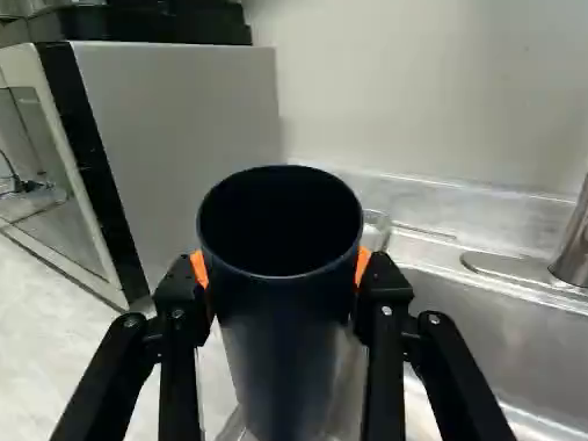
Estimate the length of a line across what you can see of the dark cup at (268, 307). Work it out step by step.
Real size ≈ 16.7 cm
Edge pixels: (251, 431), (288, 164)
Apparent size = √((288 − 251)² + (431 − 164)²) = 270 px
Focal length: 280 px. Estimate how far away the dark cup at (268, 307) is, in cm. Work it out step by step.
Depth = focal length × real size / apparent size = 280 × 16.7 / 270 = 17.3 cm
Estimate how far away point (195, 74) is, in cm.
35.1
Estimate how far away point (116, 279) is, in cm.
31.3
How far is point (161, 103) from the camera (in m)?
0.316
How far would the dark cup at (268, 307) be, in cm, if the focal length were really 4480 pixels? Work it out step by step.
Depth = focal length × real size / apparent size = 4480 × 16.7 / 270 = 277.1 cm
